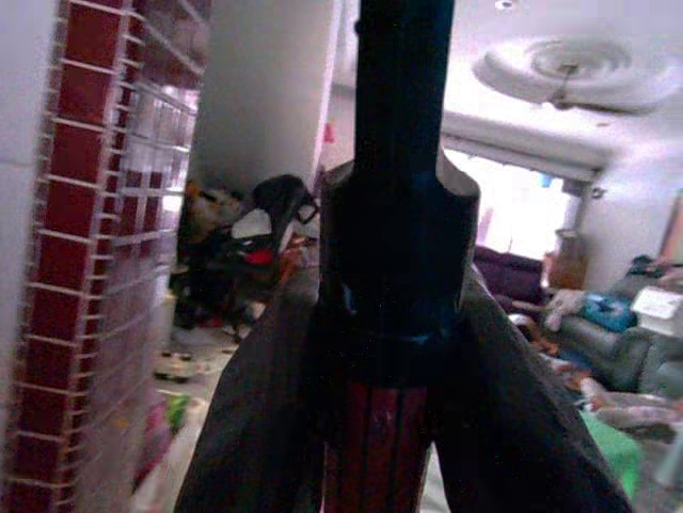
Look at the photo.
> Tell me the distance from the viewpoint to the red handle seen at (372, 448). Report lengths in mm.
73 mm.
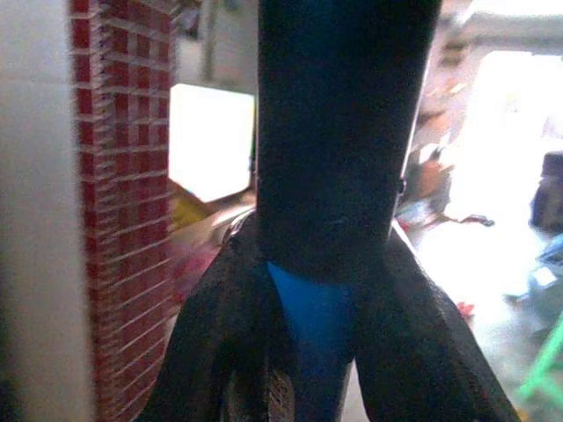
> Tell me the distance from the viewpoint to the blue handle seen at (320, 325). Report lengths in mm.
70 mm.
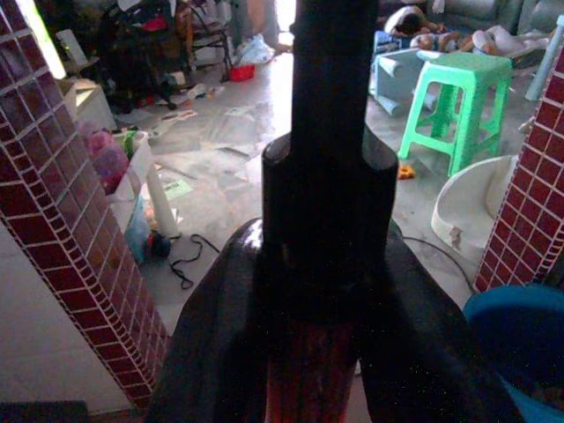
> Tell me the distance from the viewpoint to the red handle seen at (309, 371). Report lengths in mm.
80 mm.
